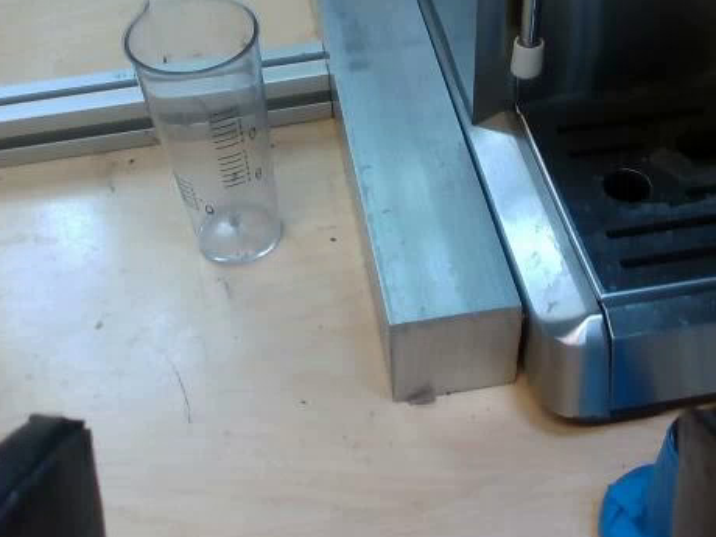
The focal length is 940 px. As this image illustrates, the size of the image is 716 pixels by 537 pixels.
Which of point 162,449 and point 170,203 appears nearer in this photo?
point 162,449

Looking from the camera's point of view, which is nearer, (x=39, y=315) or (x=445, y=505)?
(x=445, y=505)

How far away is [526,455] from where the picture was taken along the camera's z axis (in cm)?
36.4

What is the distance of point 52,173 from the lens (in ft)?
1.61

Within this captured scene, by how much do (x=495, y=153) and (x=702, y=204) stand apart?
0.09 m

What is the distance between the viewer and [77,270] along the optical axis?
0.44 metres

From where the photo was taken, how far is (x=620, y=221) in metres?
0.36

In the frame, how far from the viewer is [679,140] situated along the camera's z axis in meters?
0.40

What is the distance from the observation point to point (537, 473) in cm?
35.8

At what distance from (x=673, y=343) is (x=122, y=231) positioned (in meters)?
0.26

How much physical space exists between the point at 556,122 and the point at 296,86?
0.476 ft

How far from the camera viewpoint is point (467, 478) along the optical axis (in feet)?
1.18

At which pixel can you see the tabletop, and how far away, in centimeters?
(11, 341), 41.9 centimeters

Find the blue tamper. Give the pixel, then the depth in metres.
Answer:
[640,525], 0.320 metres

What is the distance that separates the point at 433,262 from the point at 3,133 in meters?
0.24

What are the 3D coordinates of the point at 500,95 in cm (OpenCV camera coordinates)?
(6.1, -7.4, 40.7)

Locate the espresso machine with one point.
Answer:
(666, 0)

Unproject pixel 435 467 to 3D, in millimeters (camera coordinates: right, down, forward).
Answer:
(30, 77, 363)

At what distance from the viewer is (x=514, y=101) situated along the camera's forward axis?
1.345ft

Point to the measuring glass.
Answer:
(203,133)

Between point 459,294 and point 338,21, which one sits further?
point 338,21

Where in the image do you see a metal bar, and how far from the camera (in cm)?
(394, 156), 40.7 cm
